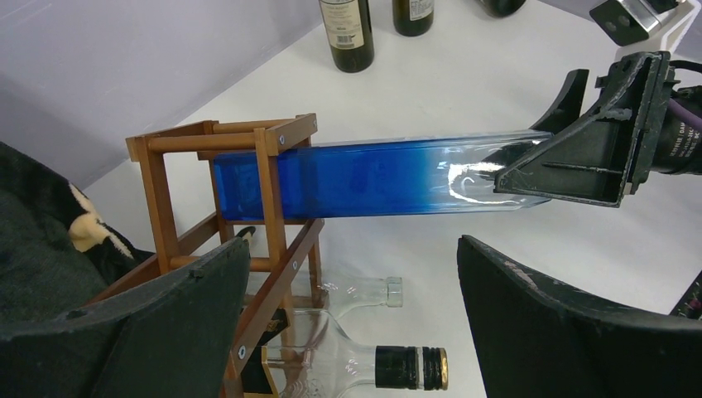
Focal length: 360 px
Q1. Turning the picture 90 degrees anticlockwise into portrait, which half would hold the rack at (x=208, y=137), the top or bottom?
A1. Bottom.

Q2. Going by the picture, should the rack at (x=208, y=137) be shifted right or left to make it more off-centre?
A2. Left.

Q3. I want to add a text label beside the blue bottle at (x=417, y=176) on its side away from the gripper. Should it go to the left or right of the blue bottle at (x=417, y=176)?
A3. Right.

